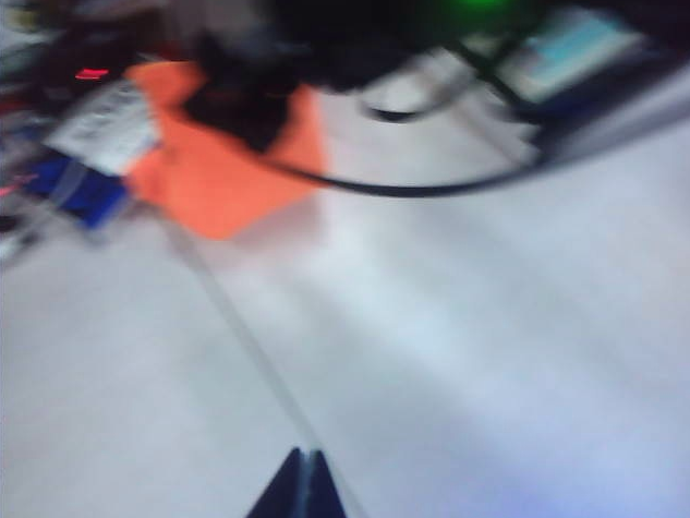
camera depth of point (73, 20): 45.9cm.
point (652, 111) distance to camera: 54.5cm.
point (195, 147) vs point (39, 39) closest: Point (195, 147).
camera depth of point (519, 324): 42.6cm.
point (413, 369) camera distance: 40.4cm.
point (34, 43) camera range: 45.8cm.
